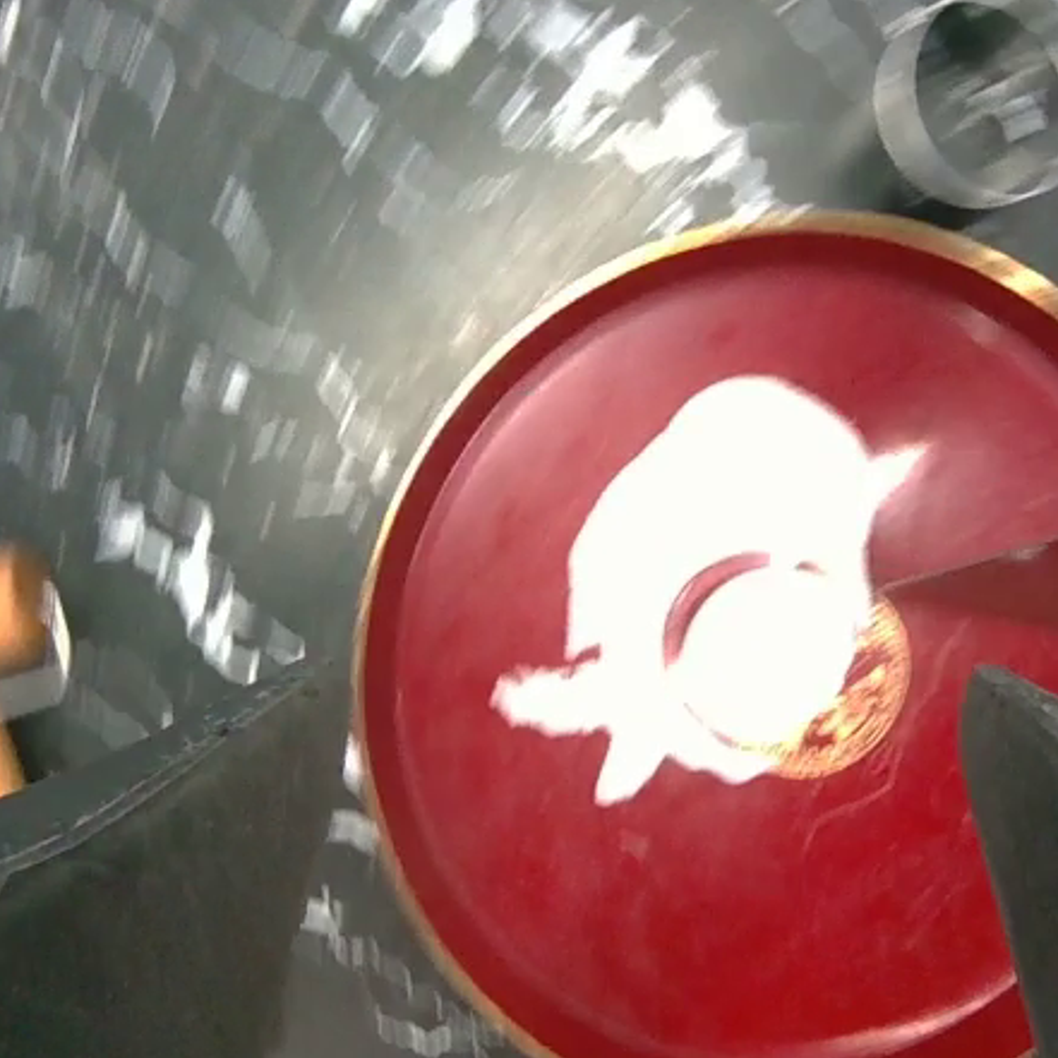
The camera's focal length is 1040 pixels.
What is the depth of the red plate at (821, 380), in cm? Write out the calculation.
Real size ~ 30.3 cm
Edge pixels: (530, 1046), (1037, 279)
Apparent size = sqrt((1037 - 530)**2 + (1046 - 279)**2) = 919 px
Distance from the camera = focal length * real size / apparent size = 1040 * 30.3 / 919 = 34.3 cm
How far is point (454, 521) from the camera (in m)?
0.34
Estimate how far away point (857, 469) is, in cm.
35.9
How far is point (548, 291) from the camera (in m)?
0.34
